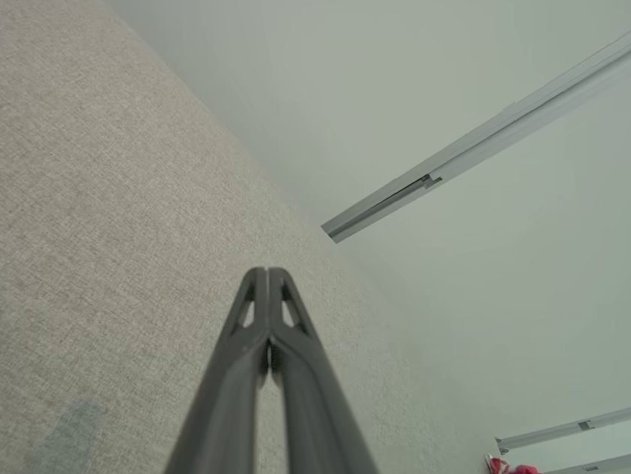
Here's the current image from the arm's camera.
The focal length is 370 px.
1. depth from camera for the surface at (86, 234)
(in cm)
18.0
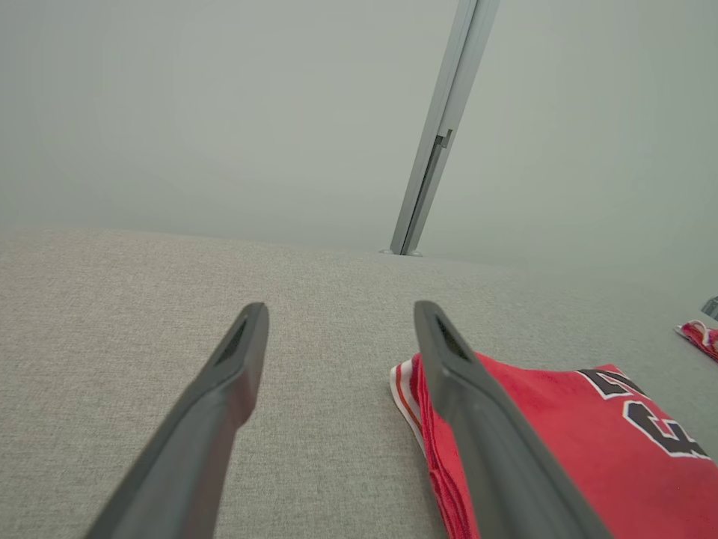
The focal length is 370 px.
2. depth from camera for the surface at (625, 23)
(in cm)
61.2
